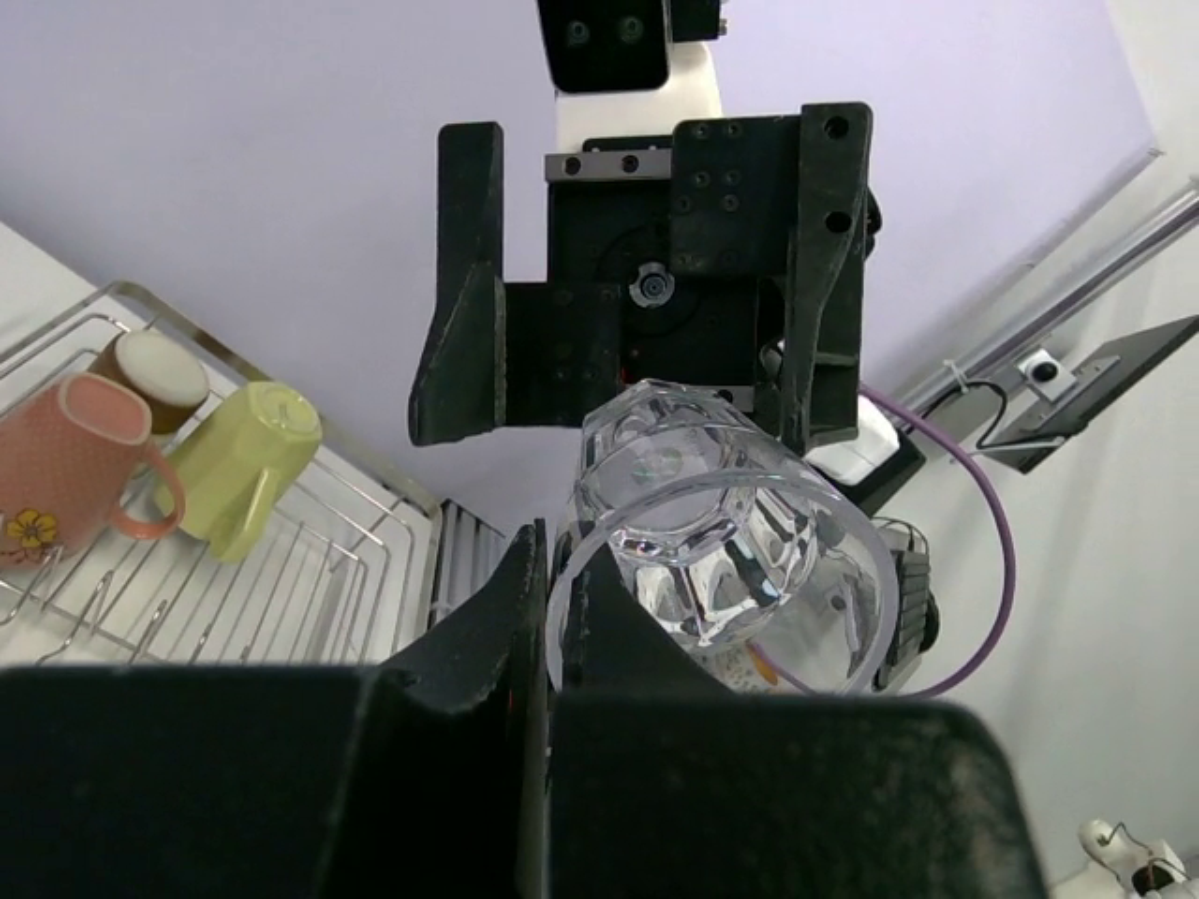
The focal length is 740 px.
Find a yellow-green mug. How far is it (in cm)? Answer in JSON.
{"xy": [253, 459], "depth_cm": 51.4}
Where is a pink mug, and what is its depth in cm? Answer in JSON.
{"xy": [75, 471], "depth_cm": 40.1}
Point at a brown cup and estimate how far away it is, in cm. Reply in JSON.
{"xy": [160, 375], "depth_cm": 49.5}
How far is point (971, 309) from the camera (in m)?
0.86
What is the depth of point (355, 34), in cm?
62.7
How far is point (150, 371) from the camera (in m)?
0.49
